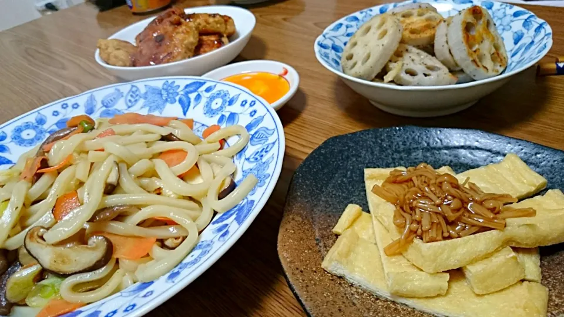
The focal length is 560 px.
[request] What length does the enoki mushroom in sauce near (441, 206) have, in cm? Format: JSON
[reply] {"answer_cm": 9.6}
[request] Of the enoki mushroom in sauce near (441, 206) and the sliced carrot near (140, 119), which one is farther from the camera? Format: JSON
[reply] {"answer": "sliced carrot"}
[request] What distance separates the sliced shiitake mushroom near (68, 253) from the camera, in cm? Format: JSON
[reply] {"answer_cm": 34.2}
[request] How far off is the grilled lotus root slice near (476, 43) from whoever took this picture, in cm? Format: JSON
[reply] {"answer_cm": 43.0}
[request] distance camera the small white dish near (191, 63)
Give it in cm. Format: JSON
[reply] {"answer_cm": 55.3}
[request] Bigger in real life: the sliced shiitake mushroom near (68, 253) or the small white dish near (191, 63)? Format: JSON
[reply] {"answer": "small white dish"}
